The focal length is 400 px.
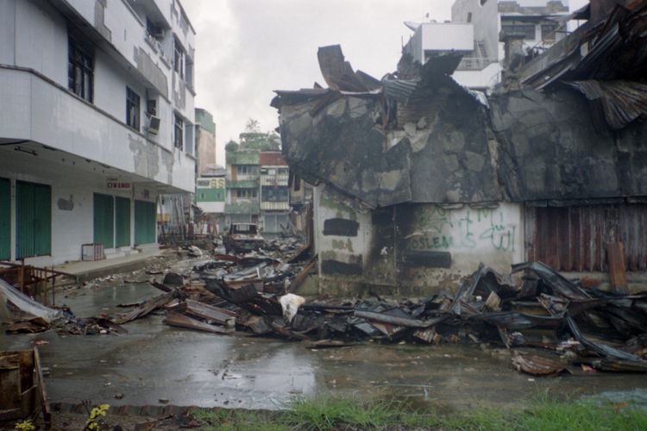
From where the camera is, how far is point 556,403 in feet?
12.5

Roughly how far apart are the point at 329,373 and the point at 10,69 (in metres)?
8.62

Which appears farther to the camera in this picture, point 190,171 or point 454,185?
point 190,171

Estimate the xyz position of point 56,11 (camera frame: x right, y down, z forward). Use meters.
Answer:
(-6.55, -5.00, 9.75)

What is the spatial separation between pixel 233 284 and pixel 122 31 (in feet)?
31.1

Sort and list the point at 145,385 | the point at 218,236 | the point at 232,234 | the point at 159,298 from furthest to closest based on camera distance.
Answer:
the point at 218,236
the point at 232,234
the point at 159,298
the point at 145,385

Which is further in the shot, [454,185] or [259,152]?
[259,152]

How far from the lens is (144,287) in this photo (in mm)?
11719

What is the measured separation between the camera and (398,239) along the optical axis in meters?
8.39

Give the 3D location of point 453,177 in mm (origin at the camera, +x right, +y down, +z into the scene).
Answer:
(2737, -809, 8383)

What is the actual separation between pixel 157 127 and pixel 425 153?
39.0 feet

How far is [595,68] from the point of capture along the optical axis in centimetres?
788

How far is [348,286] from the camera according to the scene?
338 inches

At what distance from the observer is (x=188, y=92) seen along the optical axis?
2162 cm

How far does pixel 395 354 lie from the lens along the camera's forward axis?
18.8 ft

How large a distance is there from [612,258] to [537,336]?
3519 mm

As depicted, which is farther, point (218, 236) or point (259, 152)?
point (259, 152)

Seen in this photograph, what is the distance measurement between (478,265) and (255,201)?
136 ft

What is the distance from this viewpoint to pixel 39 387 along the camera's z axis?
3.49m

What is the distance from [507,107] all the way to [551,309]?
15.0 ft

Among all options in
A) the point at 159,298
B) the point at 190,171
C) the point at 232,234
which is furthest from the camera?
the point at 232,234

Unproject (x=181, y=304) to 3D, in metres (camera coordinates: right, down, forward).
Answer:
(-2.78, 1.75, 7.80)

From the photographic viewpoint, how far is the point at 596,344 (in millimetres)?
5414
